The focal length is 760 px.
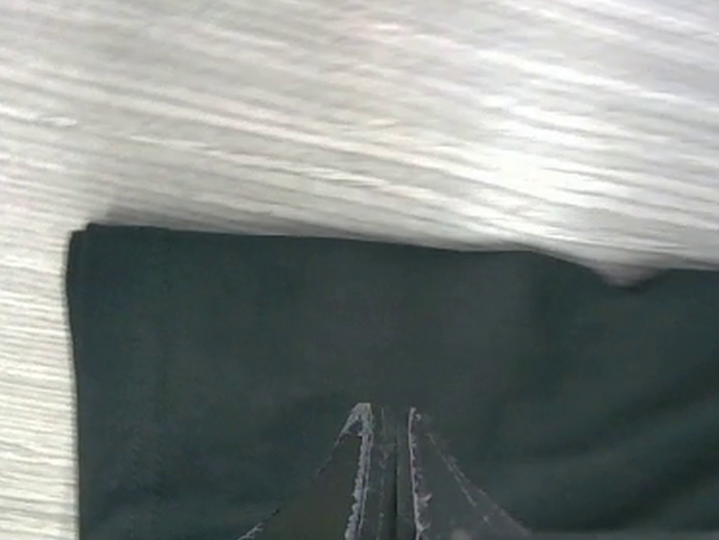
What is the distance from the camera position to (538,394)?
0.21 m

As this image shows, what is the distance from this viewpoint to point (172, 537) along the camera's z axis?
0.705 feet

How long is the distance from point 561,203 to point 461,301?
0.123ft

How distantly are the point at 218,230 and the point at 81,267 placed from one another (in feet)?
0.12

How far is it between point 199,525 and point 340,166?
0.11 metres

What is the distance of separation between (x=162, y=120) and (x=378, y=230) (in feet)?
0.20

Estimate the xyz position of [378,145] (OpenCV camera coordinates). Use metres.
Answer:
(0.005, -0.031, 0.195)

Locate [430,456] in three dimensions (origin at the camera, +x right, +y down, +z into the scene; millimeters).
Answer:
(11, 28, 110)

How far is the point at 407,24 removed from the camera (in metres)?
0.19

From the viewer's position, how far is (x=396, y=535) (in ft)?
0.27

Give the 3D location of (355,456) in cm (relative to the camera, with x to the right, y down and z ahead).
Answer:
(-0.1, 2.7, 11.0)

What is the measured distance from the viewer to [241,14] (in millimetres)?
186

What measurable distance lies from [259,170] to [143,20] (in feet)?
0.14

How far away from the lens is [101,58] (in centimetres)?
18.6

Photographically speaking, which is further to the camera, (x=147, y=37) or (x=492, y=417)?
(x=492, y=417)

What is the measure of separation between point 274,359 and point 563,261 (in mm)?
83

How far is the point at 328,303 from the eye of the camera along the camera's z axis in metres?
0.20

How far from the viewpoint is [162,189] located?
194mm

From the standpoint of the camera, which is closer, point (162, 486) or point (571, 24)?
point (571, 24)

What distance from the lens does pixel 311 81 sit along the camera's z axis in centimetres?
19.0

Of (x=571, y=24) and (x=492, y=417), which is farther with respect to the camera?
(x=492, y=417)
